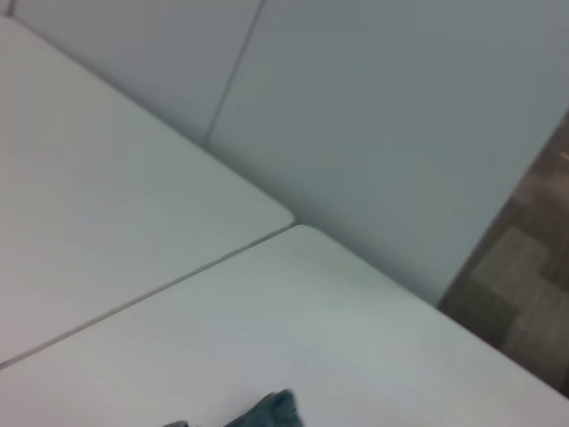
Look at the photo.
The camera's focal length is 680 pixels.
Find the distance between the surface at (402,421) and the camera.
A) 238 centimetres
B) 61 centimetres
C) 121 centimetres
B) 61 centimetres
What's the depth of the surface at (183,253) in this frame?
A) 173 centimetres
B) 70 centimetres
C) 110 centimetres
B) 70 centimetres
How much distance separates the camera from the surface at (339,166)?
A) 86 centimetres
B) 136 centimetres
A) 86 centimetres
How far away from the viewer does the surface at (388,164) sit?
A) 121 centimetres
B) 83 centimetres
B) 83 centimetres
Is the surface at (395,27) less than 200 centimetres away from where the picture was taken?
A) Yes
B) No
A) Yes
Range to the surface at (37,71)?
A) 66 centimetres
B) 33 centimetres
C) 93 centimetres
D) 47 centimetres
C) 93 centimetres
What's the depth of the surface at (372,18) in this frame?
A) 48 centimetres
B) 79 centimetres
B) 79 centimetres
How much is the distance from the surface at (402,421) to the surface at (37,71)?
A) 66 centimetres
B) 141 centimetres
A) 66 centimetres
